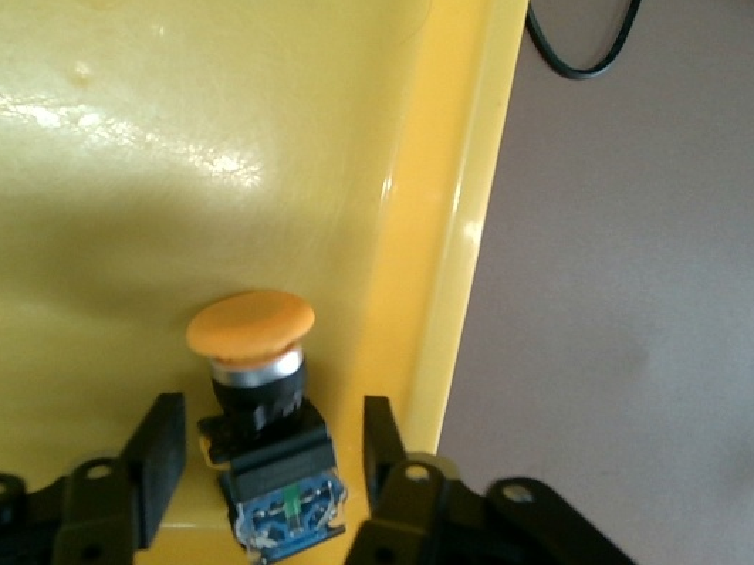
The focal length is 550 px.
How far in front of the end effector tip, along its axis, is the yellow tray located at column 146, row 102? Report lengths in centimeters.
2.1

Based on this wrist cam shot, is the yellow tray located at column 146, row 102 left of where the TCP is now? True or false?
true

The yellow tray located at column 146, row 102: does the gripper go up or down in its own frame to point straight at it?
up

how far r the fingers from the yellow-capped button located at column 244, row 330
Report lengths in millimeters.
31

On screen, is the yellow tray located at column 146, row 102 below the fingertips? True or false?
false

